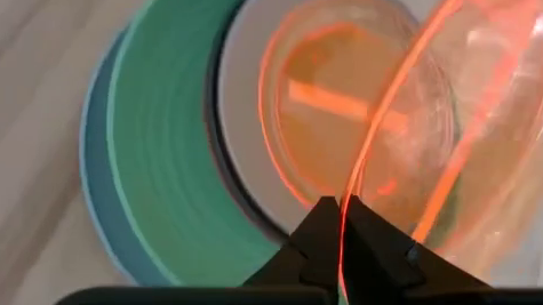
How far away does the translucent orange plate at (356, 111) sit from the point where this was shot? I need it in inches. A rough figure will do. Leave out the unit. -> 10
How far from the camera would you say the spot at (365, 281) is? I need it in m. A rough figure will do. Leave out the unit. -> 0.08
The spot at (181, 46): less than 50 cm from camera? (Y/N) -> Y
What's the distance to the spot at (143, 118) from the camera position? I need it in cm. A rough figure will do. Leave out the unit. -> 21
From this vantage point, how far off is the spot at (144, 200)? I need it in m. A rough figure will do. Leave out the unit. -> 0.20
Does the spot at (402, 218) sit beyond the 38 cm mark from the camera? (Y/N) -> N
